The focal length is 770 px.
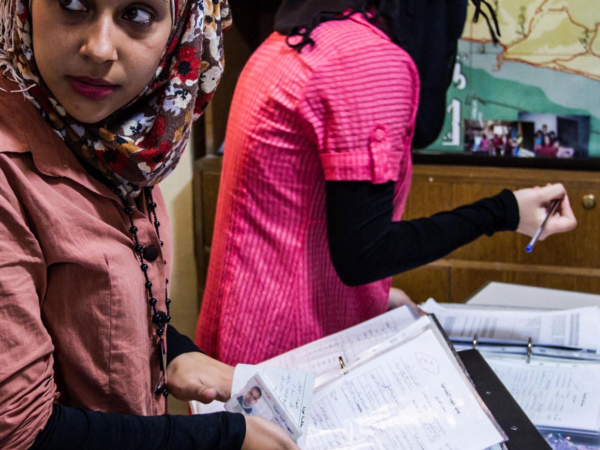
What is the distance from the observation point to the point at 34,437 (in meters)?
0.72

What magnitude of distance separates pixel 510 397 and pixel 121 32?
686 mm

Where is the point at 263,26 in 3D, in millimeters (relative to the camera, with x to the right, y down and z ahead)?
(-133, -719, 2785)

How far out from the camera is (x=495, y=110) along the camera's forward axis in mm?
2358

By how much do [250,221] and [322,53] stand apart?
309 mm

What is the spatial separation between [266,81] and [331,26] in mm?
137

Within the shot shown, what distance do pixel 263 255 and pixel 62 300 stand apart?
0.58 metres

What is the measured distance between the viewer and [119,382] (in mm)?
829

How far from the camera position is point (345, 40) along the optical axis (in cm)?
120

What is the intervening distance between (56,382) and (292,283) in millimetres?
566

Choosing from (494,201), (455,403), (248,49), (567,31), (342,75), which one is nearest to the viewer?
(455,403)

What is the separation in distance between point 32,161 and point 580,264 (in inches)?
75.6

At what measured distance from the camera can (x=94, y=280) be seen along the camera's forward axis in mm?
781

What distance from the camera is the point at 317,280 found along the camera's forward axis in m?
1.33

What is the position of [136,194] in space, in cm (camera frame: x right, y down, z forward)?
(-20, -4, 92)

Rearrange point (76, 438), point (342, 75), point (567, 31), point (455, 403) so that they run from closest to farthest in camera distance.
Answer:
1. point (76, 438)
2. point (455, 403)
3. point (342, 75)
4. point (567, 31)

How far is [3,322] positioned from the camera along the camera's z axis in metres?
0.69

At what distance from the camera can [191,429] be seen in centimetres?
80

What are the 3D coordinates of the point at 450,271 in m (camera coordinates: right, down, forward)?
(0.47, 0.15, 2.42)

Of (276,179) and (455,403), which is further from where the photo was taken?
(276,179)

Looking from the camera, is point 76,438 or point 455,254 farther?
point 455,254

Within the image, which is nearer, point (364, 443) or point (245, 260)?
point (364, 443)

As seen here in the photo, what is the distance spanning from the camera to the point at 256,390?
84 cm
